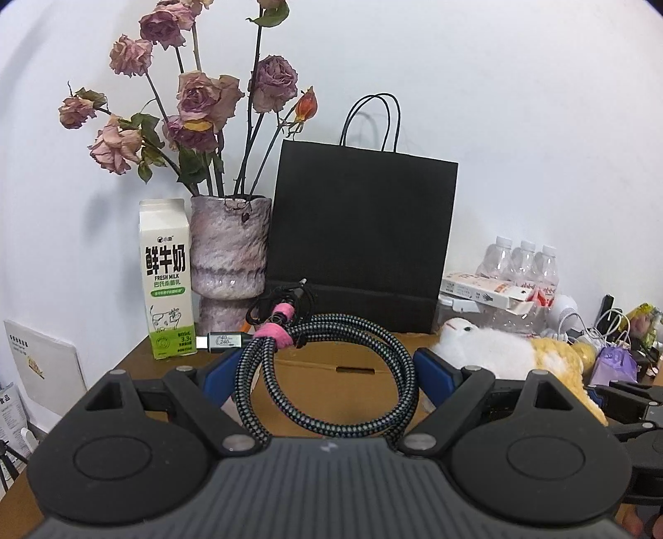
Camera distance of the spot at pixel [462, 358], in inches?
5.8 in
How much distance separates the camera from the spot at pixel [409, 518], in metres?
0.038 m
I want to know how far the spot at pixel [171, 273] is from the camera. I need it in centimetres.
39.3 cm
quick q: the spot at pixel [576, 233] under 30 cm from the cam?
no
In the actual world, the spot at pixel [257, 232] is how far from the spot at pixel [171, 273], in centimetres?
13.8 cm
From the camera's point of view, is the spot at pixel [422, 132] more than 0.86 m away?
no
